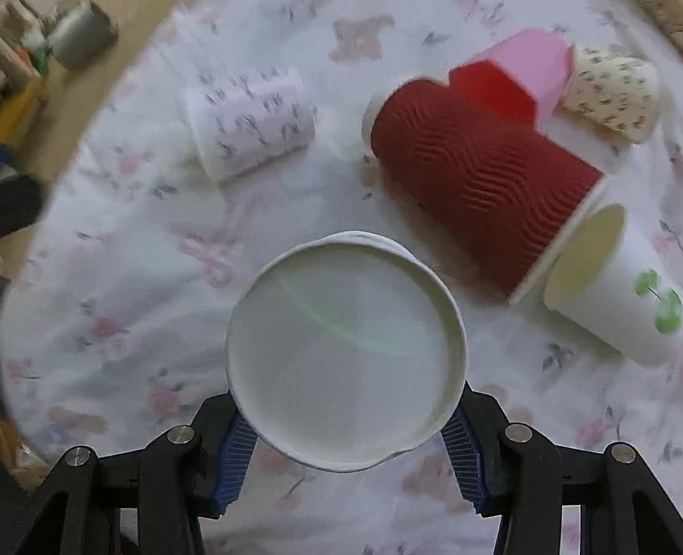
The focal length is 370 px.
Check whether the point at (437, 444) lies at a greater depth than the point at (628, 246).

Yes.

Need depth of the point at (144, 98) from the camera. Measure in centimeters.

Approximately 25.9 cm.

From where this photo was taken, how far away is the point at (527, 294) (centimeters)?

20.1 cm from the camera.

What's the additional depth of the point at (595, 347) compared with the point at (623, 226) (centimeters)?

Roughly 4.9 cm farther from the camera.

